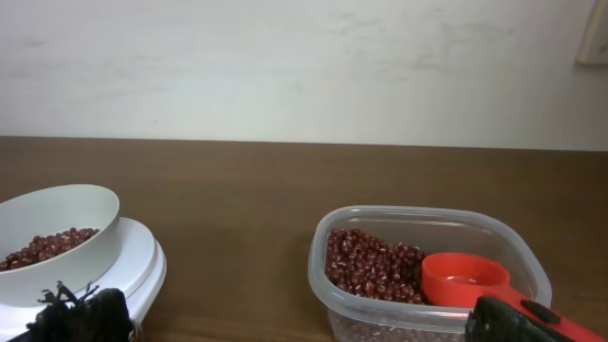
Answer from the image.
Q: Verify: the tub seen at (393, 340) has smaller depth from the camera than the spot at pixel (410, 191).
A) No
B) Yes
A: B
Q: From where this photo was taken, how far away is the spot at pixel (159, 206)?
A) 46 cm
B) 14 cm
C) 25 cm
A: A
Q: Let me check the distance from the spot at pixel (226, 174) to the tub seen at (393, 340).
A) 74 cm
B) 35 cm
A: B
Q: Looking at this photo, what's the depth of the spot at pixel (226, 174)?
A) 53 cm
B) 159 cm
C) 92 cm
D) 275 cm
A: A
Q: What's the range from the camera to the spot at pixel (290, 100)?
A) 61 cm
B) 91 cm
A: A
Q: what's the real distance the spot at pixel (107, 10) to the spot at pixel (285, 139)
A) 50 cm
B) 36 cm
A: B
Q: Work out how far the spot at pixel (285, 139) is from the camera's viewpoint.
A) 64 cm
B) 17 cm
C) 33 cm
A: A
Q: Camera-to-spot at pixel (560, 280) range?
A) 17 cm
B) 33 cm
C) 67 cm
D) 8 cm
A: B
